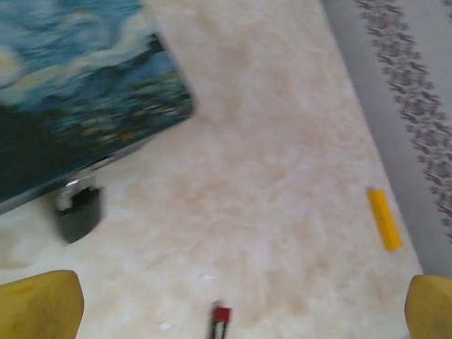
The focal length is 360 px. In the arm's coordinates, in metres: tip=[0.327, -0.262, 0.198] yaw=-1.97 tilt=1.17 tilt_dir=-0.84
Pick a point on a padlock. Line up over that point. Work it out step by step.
Padlock: at (77, 212)
Going straight down, the gripper lands at: (21, 331)
Gap right in the image ≈ 0.004 m
Gap up in the image ≈ 0.065 m
Image right, in the arm's axes = (cos(yaw), sin(yaw)) = (cos(-1.97), sin(-1.97)) = (-0.389, -0.921)
Image up, in the arm's axes = (-sin(yaw), cos(yaw)) = (0.921, -0.389)
Move = gap right × image right + gap up × image up = 0.004 × (-0.389, -0.921) + 0.065 × (0.921, -0.389) = (0.058, -0.029) m
New position = tip + move = (0.327, -0.262) + (0.058, -0.029) = (0.385, -0.291) m
Distance to move = √(0.058² + (-0.029)²) = 0.065 m
Already lined up (within 0.02 m)? 0.065 ≥ 0.02, so no
